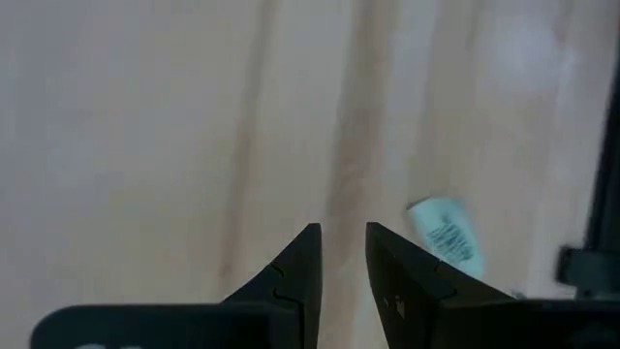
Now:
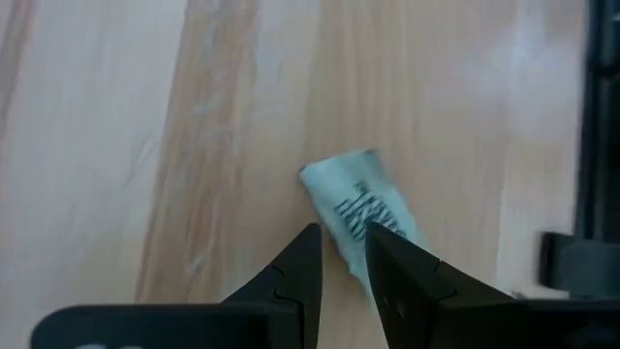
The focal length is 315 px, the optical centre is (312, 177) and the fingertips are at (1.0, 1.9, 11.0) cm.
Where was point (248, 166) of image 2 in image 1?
[370, 207]
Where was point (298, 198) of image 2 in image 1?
[405, 227]
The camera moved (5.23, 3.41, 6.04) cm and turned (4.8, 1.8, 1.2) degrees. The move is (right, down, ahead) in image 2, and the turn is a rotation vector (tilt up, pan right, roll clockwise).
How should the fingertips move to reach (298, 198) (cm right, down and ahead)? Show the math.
Same point in image 1: (405, 227)
Lens distortion: small
Without the rotation = (405, 227) rotated by (-4.8, -1.8, -1.2) degrees = (397, 252)
Parallax in x = 397 - 298 = 99 px
Pixels from centre = 397 - 312 = 85 px
Depth = (focal length * move right - pixels from centre * move ahead) / parallax = (315 * 5.23 - 85 * 6.04) / 99 = (1647.45 - 513.4) / 99 = 1134.05 / 99 = 11.5 cm
Right of the camera = (x - centre x) * depth / focal length = (298 - 312) * 11.5 / 315 = -0.5 cm
Down from the camera = (y - centre y) * depth / focal length = (198 - 177) * 11.5 / 315 = 0.8 cm
From the fingertips = (right, down, depth) - fingertips = (-0.5, 0.8, 11.5) - (1.0, 1.9, 11.0) = (-1.5, -1.1, 0.5) cm
Between the fingers? maybe
